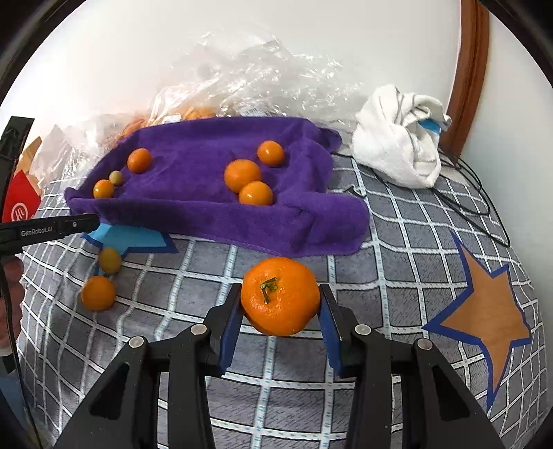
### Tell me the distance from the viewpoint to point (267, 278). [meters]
0.102

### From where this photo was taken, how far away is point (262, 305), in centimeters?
9.5

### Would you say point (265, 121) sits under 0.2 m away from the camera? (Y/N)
N

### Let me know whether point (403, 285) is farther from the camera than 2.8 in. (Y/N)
Y

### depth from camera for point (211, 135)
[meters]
0.312

